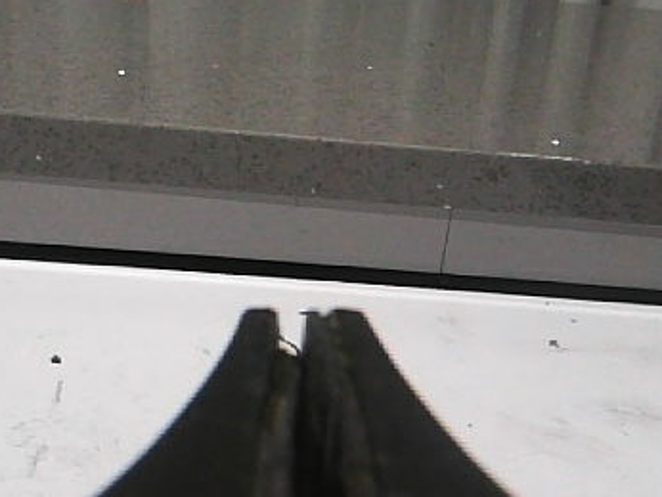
**Would you say the surface at (44,85) or the surface at (502,463) is farther from the camera? Return JSON.**
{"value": "surface at (44,85)"}

**Checking: how far is the surface at (245,90) from my camera right now, in metres? No need to be exact. Return JSON.**
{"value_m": 0.64}

**For this image, determine the depth of the surface at (523,285). Use metres. No need to be exact. Return JSON.**
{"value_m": 0.63}

**What depth does the camera see the surface at (406,496) at, in metres? No need to be exact. Return JSON.**
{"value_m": 0.08}

**need distance the surface at (414,280) to the surface at (502,463)
Use metres. No need to be exact. Return JSON.**
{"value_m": 0.19}

